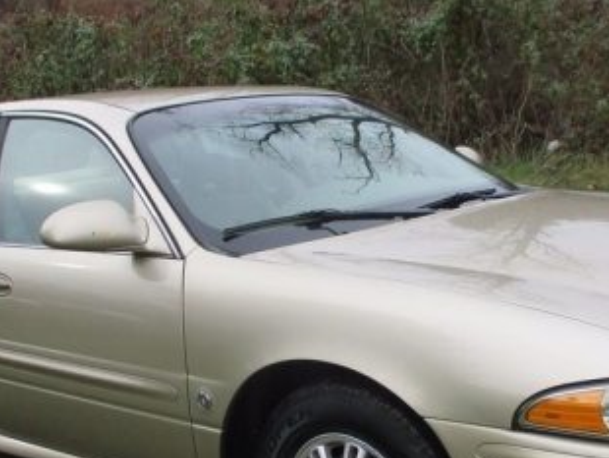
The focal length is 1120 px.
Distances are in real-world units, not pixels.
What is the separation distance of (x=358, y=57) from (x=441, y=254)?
28.0 feet

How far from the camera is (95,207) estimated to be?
348cm

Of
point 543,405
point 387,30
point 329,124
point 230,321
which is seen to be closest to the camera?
point 543,405

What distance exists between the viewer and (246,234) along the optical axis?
3495 millimetres

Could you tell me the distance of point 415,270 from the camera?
3103 mm

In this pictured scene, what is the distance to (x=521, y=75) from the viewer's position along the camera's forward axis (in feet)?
36.5

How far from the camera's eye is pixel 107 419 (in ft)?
11.9

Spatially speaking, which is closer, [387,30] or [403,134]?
[403,134]

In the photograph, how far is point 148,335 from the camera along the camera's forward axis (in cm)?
343

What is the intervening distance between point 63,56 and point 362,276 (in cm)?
1084

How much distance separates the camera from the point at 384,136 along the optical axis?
436 centimetres

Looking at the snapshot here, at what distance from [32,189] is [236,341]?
4.08 feet

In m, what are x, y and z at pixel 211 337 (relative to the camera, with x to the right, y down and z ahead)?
(-0.27, 0.32, 3.27)

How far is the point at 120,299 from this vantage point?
351cm

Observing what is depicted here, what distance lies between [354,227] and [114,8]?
10.3 metres

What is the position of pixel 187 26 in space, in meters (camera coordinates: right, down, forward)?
(-1.29, -2.23, 12.62)

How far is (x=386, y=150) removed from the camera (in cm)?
425

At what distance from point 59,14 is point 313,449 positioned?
11329 mm

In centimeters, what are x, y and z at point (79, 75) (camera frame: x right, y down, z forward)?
(-261, -177, 1324)

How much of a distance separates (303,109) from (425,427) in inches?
70.6

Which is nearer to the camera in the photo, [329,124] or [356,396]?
[356,396]

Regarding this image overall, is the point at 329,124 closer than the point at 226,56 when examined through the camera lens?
Yes

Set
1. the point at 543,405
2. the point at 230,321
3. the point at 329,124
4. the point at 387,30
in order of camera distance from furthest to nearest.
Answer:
the point at 387,30 → the point at 329,124 → the point at 230,321 → the point at 543,405
